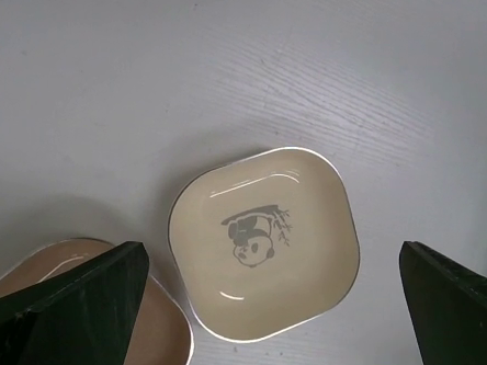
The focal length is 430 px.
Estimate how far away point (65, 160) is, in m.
0.309
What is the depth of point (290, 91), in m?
0.350
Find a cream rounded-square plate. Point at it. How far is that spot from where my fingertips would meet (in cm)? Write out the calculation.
Where the fingertips would meet: pixel (271, 250), depth ≈ 14.9 cm
Cream rounded-square plate: pixel (264, 241), depth ≈ 36.5 cm
Ahead = object depth − fingertip depth = 36.5 − 14.9 = 21.6 cm
Right of the fingertips ≈ -1.4 cm
Down from the fingertips ≈ 1.6 cm
Straight-line distance = √(ahead² + right² + down²) = √(21.6² + (-1.4)² + 1.6²) = 21.7 cm
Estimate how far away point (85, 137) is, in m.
0.310
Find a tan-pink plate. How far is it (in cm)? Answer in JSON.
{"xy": [159, 353], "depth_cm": 34.7}
